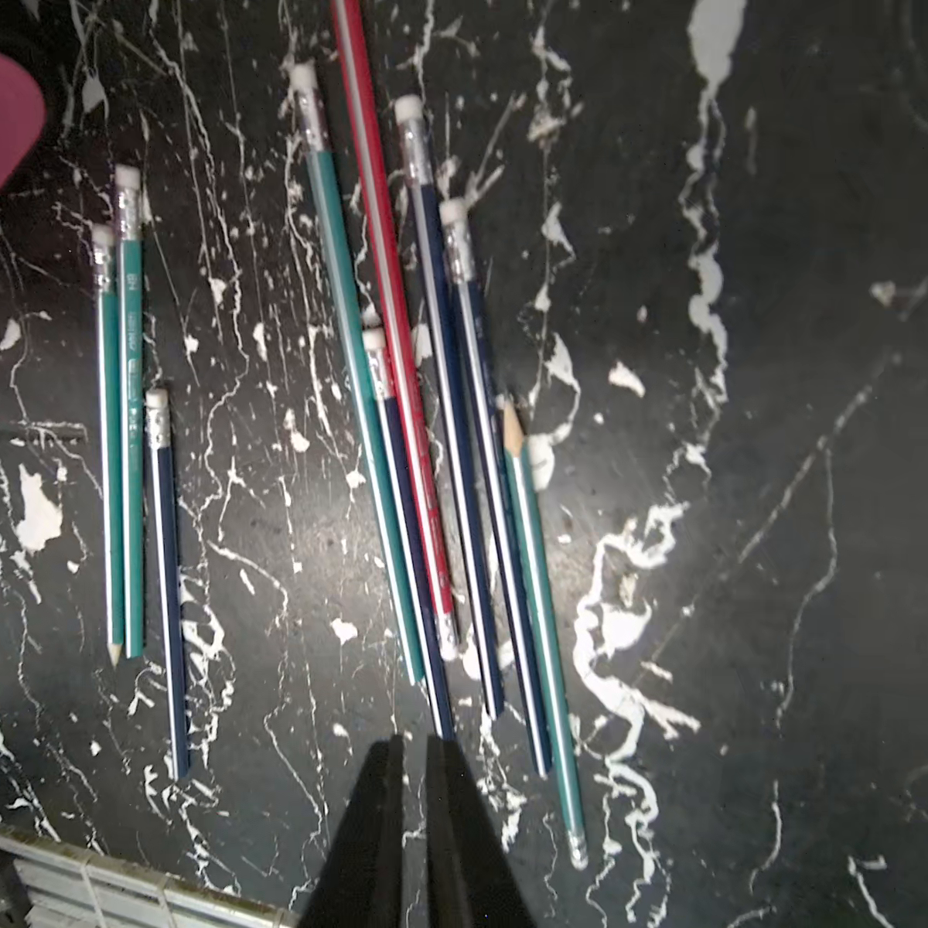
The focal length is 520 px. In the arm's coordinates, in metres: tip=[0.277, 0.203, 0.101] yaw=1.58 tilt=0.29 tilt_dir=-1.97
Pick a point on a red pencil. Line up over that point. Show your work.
Red pencil: at (435, 562)
Spot straight below the gripper: (487, 546)
Error right in the image ≈ -0.017 m
Error up in the image ≈ -0.007 m
Image right, in the arm's axes = (cos(yaw), sin(yaw)) = (cos(1.58), sin(1.58)) = (-0.009, 1.000)
Image up, in the arm's axes = (-sin(yaw), cos(yaw)) = (-1.000, -0.009)
Move = error right · image right + error up · image up = -0.017 · (-0.009, 1.000) + (-0.007) · (-1.000, -0.009) = (0.007, -0.017) m
Target = tip + move = (0.277, 0.203) + (0.007, -0.017) = (0.284, 0.186) m
Length of the move = √(0.007² + (-0.017)²) = 0.018 m
Already lined up (within 0.02 m)? 0.018 < 0.02, so yes
